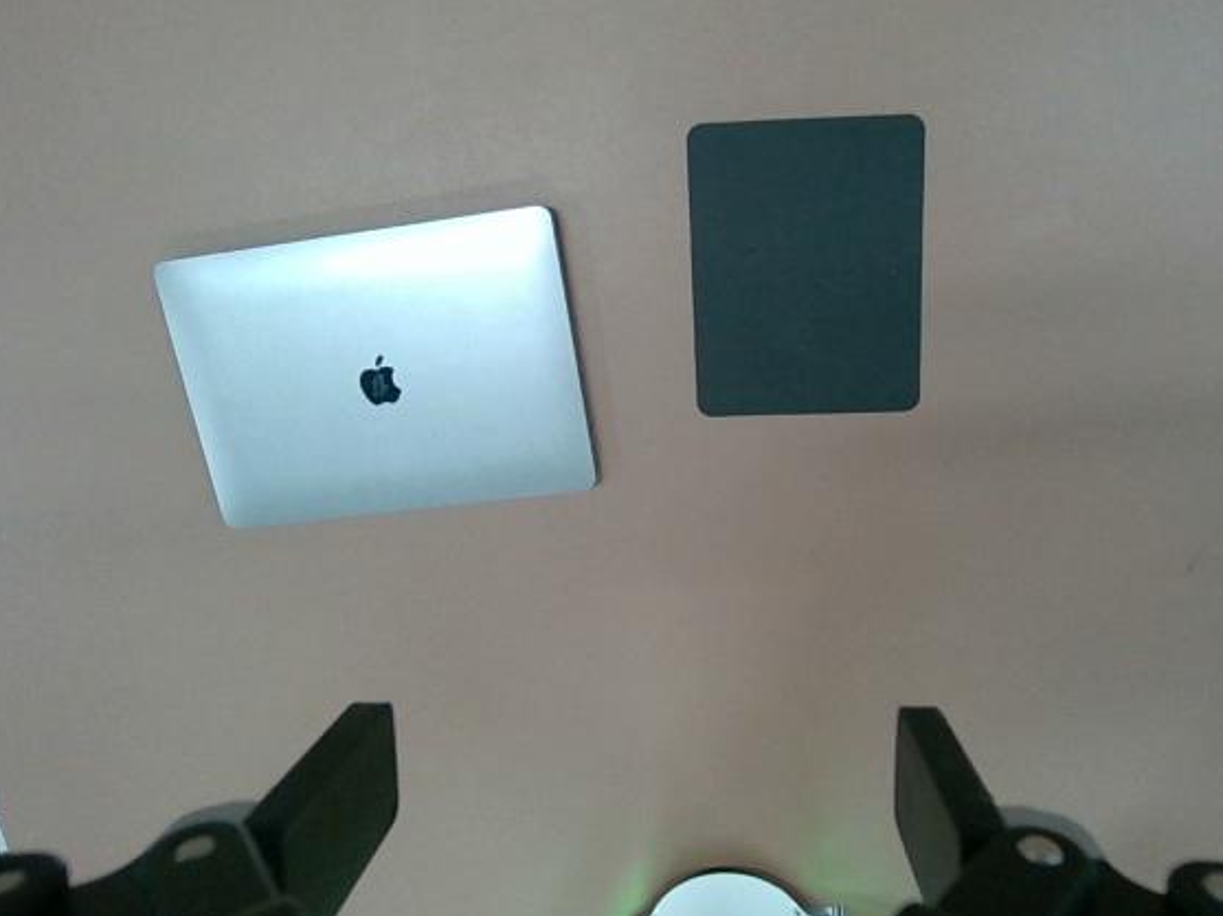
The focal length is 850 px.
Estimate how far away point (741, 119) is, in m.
0.587
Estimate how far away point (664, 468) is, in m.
0.652
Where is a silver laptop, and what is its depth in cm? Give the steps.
Location: (380, 370)
Edge pixels: (190, 403), (574, 345)
Size in the image = sqrt((574 - 190)^2 + (403 - 345)^2) = 388 px
Real size ≈ 30.7 cm
Depth = focal length * real size / size in the image = 850 * 30.7 / 388 = 67.3 cm
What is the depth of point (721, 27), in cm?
57.4
